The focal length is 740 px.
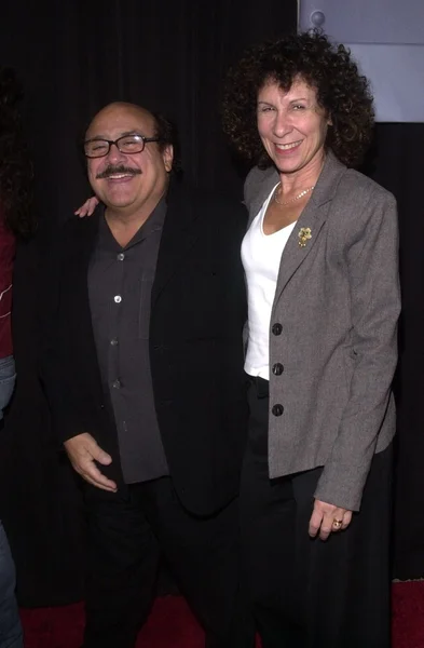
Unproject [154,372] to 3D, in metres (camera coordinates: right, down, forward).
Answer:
(-0.15, 0.12, 1.91)

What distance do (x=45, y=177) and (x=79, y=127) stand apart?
0.62 ft

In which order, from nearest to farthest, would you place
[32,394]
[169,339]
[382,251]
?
[382,251] < [169,339] < [32,394]

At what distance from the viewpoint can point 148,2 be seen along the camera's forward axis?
7.39ft

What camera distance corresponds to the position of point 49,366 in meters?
2.07

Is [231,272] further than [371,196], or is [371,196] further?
[231,272]

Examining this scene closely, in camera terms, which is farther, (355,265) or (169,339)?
(169,339)

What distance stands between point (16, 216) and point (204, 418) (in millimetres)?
793

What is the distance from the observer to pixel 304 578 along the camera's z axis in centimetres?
194

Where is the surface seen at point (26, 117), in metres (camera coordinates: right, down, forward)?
(-0.57, -0.63, 2.26)

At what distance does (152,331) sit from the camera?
6.24 feet

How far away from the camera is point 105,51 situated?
2260 mm

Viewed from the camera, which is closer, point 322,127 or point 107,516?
point 322,127

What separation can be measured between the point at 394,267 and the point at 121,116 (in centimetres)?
86

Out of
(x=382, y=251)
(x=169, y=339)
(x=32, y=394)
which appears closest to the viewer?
(x=382, y=251)

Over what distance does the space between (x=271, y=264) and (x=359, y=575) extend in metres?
0.79

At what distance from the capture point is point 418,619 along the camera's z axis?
256 centimetres

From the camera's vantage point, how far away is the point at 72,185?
7.64 feet

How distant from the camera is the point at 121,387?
1.97 meters

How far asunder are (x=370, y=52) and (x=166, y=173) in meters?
0.77

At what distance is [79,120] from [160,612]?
1.71 metres

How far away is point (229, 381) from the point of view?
6.55ft

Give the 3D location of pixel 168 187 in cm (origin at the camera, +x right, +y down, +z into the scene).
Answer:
(-12, -38, 204)
